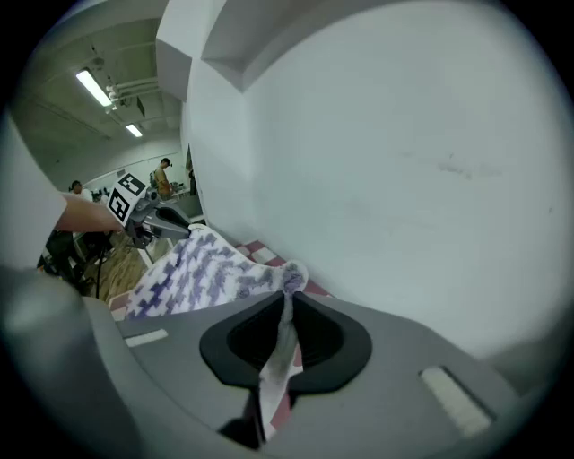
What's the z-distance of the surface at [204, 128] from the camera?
It's 35.3 cm away.

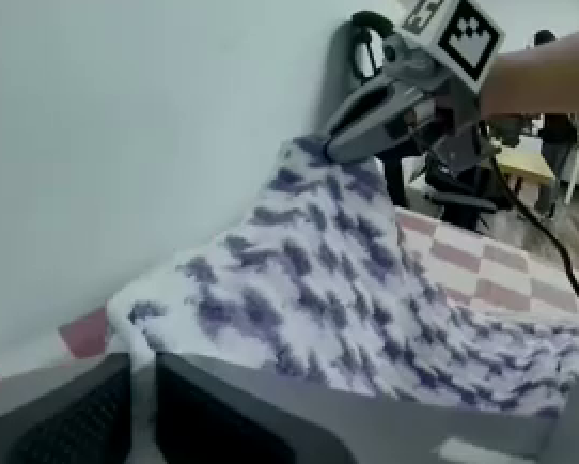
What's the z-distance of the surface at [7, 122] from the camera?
It's 19.8 cm away.

